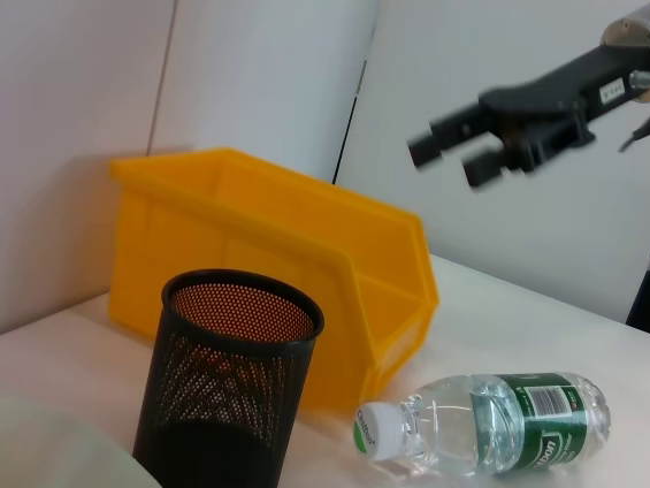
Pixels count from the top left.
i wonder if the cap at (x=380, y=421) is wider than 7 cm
Nope
